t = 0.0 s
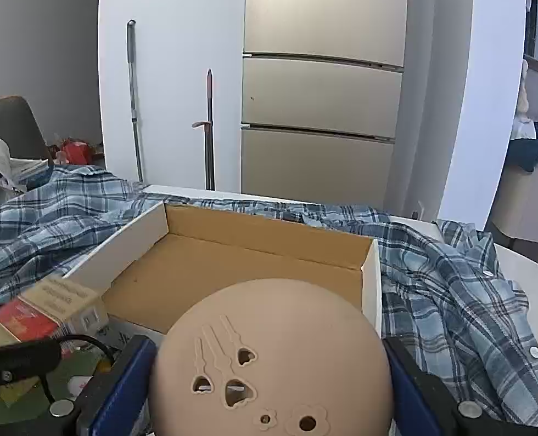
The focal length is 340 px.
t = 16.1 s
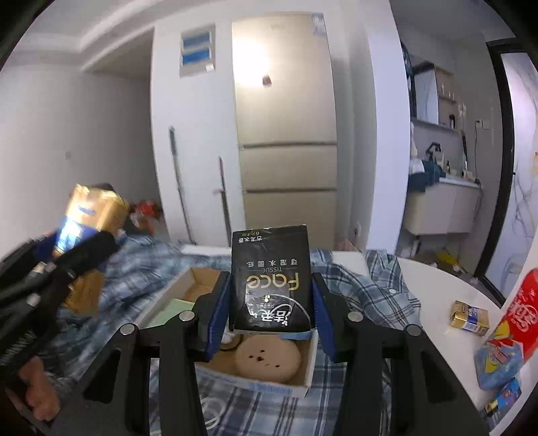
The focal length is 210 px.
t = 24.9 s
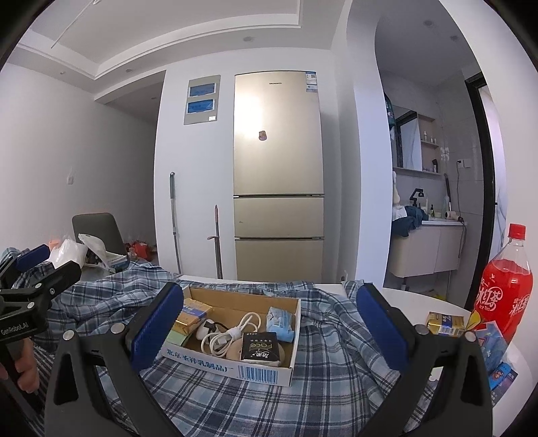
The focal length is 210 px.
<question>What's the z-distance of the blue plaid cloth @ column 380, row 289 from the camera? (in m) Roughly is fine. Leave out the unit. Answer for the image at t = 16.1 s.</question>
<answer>0.29</answer>
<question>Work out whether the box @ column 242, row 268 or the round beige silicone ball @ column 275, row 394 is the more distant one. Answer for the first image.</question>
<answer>box</answer>
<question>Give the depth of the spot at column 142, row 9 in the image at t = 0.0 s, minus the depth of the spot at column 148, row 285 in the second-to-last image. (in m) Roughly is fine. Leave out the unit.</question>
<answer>1.08</answer>
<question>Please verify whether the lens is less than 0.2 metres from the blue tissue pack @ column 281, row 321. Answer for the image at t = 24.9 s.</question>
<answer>Nope</answer>
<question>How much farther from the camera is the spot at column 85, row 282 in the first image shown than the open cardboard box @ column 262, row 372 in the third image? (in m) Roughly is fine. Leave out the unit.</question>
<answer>0.05</answer>
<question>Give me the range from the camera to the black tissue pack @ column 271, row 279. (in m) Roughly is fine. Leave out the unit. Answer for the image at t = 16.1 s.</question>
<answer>0.11</answer>
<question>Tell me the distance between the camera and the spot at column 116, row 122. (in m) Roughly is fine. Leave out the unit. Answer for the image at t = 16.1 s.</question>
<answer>2.17</answer>
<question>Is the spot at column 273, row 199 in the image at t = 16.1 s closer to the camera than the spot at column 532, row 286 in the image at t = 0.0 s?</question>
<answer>Nope</answer>
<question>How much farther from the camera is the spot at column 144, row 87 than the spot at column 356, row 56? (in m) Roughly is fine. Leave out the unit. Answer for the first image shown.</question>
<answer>0.64</answer>
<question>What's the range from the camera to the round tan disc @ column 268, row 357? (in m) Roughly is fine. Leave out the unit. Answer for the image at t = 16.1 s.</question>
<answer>0.22</answer>
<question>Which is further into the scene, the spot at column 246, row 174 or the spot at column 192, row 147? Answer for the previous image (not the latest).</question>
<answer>spot at column 192, row 147</answer>
